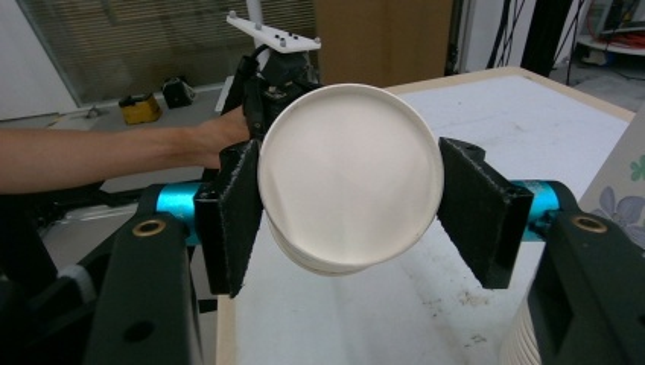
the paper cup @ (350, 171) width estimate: 5.6 centimetres.
